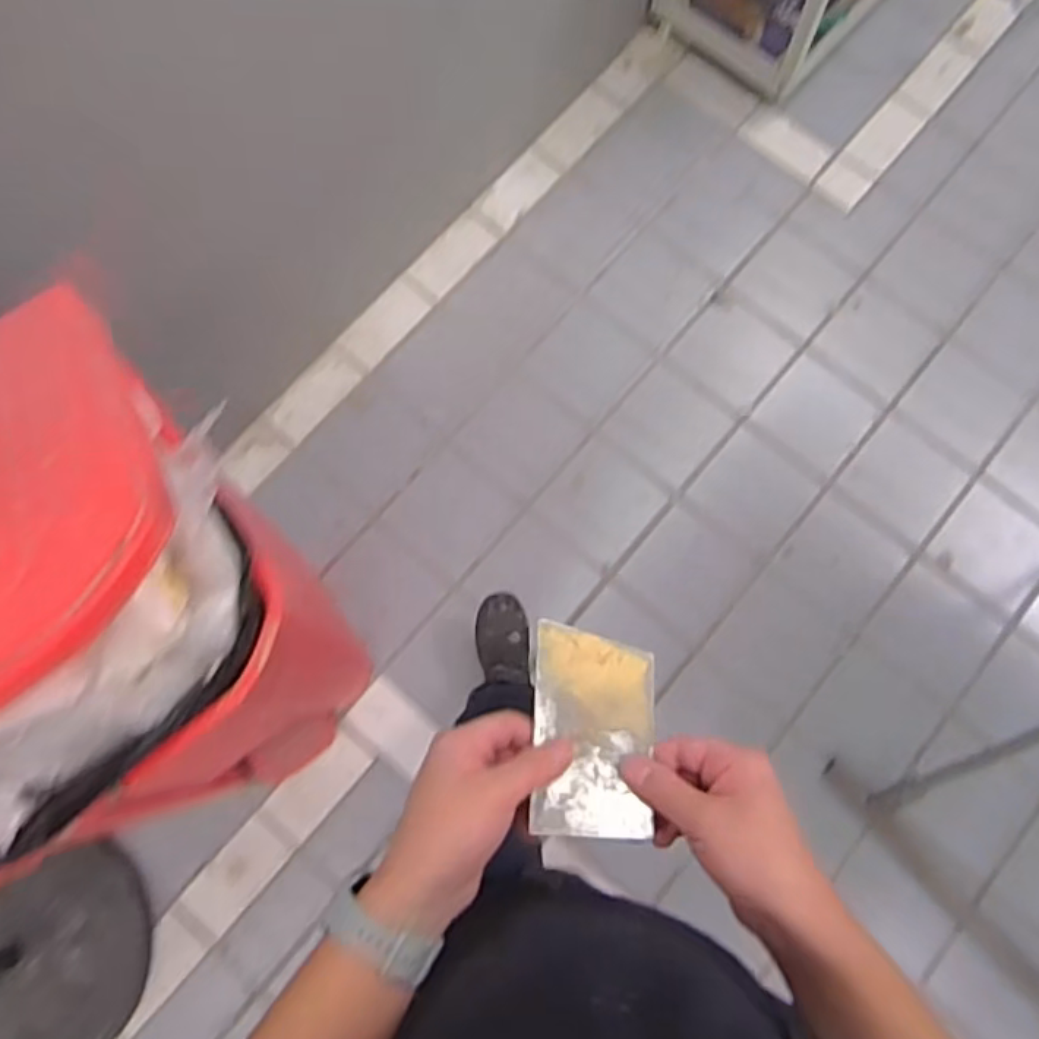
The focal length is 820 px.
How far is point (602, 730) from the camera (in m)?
0.505
